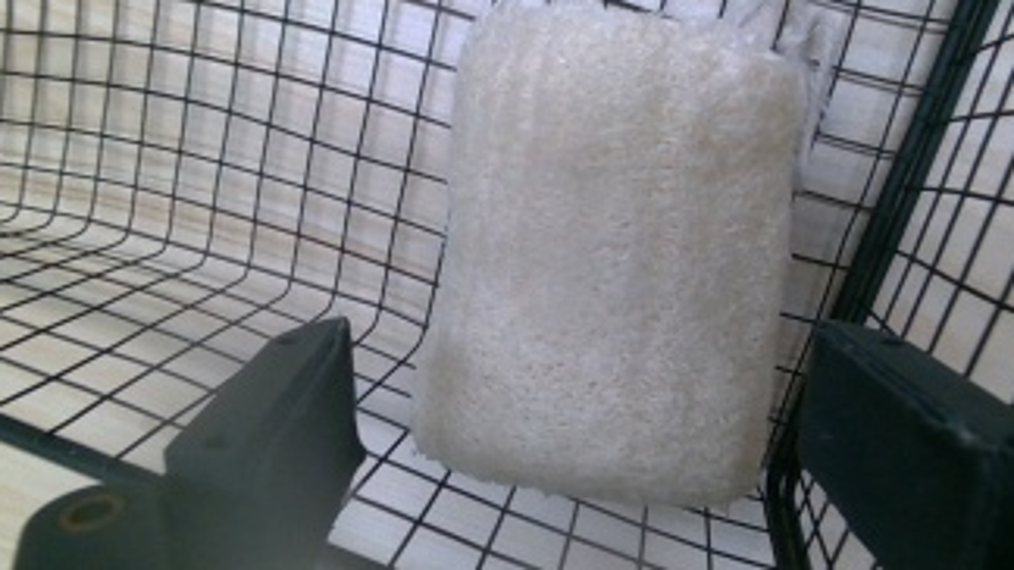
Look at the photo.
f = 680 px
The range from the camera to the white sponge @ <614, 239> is 3.9 inches.
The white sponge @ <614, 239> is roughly 2.1 inches across.
